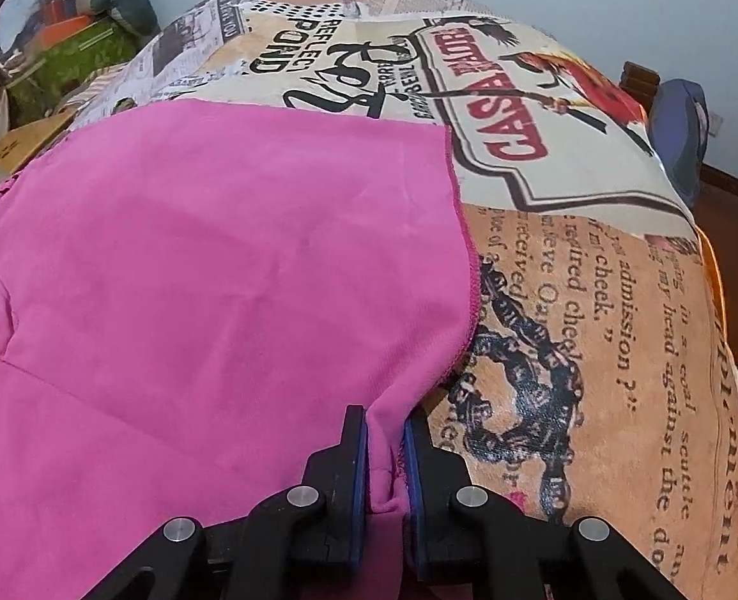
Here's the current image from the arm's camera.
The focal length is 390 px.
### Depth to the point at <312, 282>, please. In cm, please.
about 12.4 centimetres

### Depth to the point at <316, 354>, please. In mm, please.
about 109 millimetres

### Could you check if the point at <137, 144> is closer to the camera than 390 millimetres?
yes

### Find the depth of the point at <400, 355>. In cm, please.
about 11.2 centimetres

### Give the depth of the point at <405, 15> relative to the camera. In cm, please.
about 38.0 centimetres

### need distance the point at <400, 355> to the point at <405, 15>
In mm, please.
about 447 millimetres

